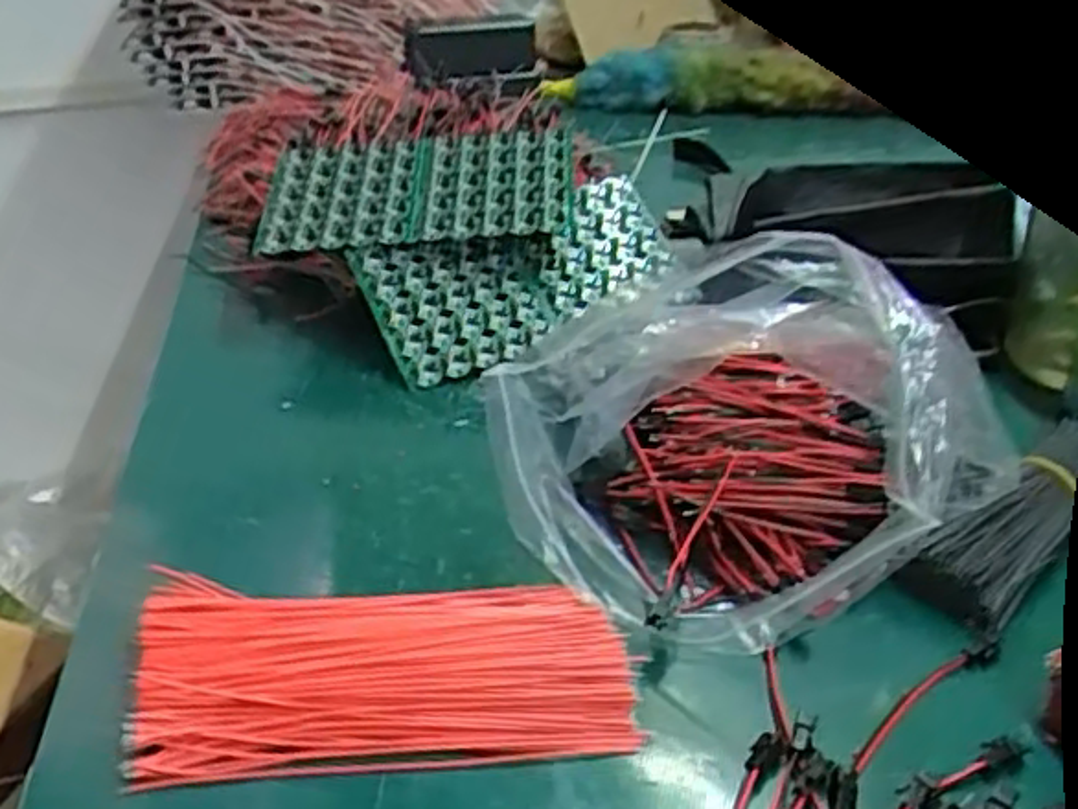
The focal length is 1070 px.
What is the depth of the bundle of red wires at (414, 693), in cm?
40.3
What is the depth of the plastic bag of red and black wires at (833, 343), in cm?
45.4
